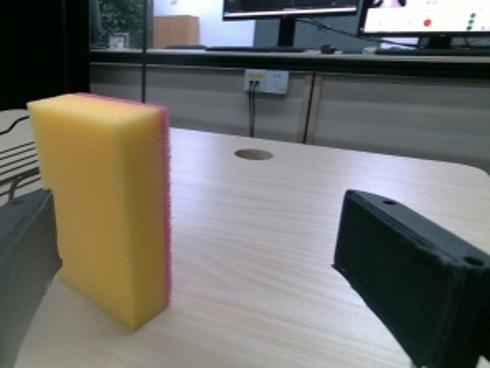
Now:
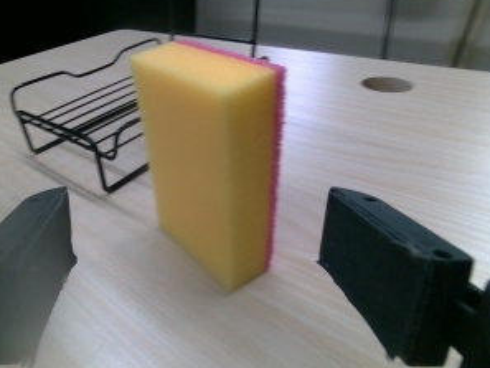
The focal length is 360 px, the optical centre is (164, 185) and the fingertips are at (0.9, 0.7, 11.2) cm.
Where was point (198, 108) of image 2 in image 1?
[95, 140]
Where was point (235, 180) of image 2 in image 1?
[131, 206]
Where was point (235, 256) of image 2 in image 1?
[136, 288]
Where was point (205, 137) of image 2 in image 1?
[102, 167]
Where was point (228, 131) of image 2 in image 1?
[122, 157]
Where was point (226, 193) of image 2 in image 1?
[124, 220]
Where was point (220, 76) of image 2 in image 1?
[113, 112]
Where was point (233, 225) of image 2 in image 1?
[132, 253]
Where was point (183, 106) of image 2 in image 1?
[81, 140]
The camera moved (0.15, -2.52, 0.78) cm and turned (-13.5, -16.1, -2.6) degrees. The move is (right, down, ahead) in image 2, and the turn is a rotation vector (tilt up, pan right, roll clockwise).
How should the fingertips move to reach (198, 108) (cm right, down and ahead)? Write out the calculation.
In image 1: (95, 140)
Lens distortion: small
Without the rotation = (95, 140) rotated by (13.5, 16.1, 2.6) degrees = (201, 49)
Shift in y = 49 − 108 = -59 px
Pixels from centre = 49 − 185 = -136 px
Depth = (focal length × move down − pixels from centre × move ahead) ÷ shift = (360 × (-2.52) − (-136) × 0.78) ÷ (-59) = (-907.2 − (-106.08)) ÷ (-59) = -801.12 ÷ (-59) = 13.6 cm
Right of the camera = (x − centre x) × depth ÷ focal length = (198 − 164) × 13.6 ÷ 360 = 1.3 cm
Down from the camera = (y − centre y) × depth ÷ focal length = (108 − 185) × 13.6 ÷ 360 = -2.9 cm
Offset = (right, down, depth) − fingertips = (1.3, -2.9, 13.6) − (0.9, 0.7, 11.2) = (0.4, -3.6, 2.4) cm
Between the fingers? no
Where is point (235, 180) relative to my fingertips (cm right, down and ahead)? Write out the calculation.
In image 1: (131, 206)
Lens distortion: small
Without the rotation = (131, 206) rotated by (13.5, 16.1, 2.6) degrees = (235, 120)
Shift in y = 120 − 180 = -60 px
Pixels from centre = 120 − 185 = -65 px
Depth = (focal length × move down − pixels from centre × move ahead) ÷ shift = (360 × (-2.52) − (-65) × 0.78) ÷ (-60) = (-907.2 − (-50.7)) ÷ (-60) = -856.5 ÷ (-60) = 14.3 cm
Right of the camera = (x − centre x) × depth ÷ focal length = (235 − 164) × 14.3 ÷ 360 = 2.8 cm
Down from the camera = (y − centre y) × depth ÷ focal length = (180 − 185) × 14.3 ÷ 360 = -0.2 cm
Offset = (right, down, depth) − fingertips = (2.8, -0.2, 14.3) − (0.9, 0.7, 11.2) = (1.9, -0.9, 3.1) cm
Between the fingers? no
